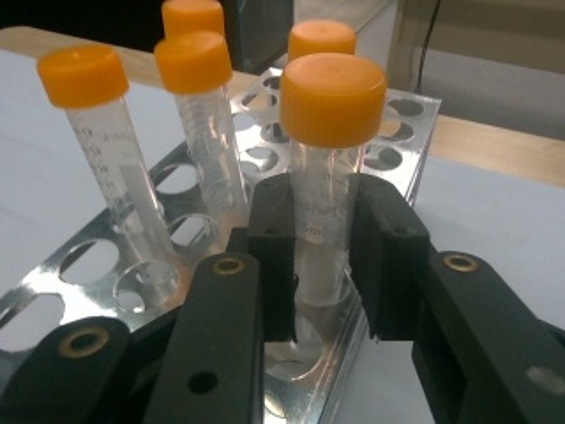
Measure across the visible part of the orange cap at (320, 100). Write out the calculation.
Actual size ~ 1.9 cm
Opposite edges: (281, 100), (384, 100)
Size in pixels = 384 - 281 = 103 px
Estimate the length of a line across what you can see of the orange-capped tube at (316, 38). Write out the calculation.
Actual size ~ 2.0 cm
Opposite edges: (288, 42), (355, 34)
Size in pixels = sqrt((355 - 288)**2 + (42 - 34)**2) = 67 px
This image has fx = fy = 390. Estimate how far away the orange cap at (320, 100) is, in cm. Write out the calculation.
Distance from the camera = focal length * actual size / size in pixels = 390 * 1.9 / 103 = 7.2 cm
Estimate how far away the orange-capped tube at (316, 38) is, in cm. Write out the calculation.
Distance from the camera = focal length * actual size / size in pixels = 390 * 2.0 / 67 = 11.6 cm
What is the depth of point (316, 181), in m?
0.082
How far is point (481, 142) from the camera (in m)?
0.339
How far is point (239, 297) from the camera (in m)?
0.065
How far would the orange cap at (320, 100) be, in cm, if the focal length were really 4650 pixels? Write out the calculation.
Distance from the camera = focal length * actual size / size in pixels = 4650 * 1.9 / 103 = 85.8 cm
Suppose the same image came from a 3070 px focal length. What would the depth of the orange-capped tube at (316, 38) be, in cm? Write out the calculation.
Distance from the camera = focal length * actual size / size in pixels = 3070 * 2.0 / 67 = 91.6 cm
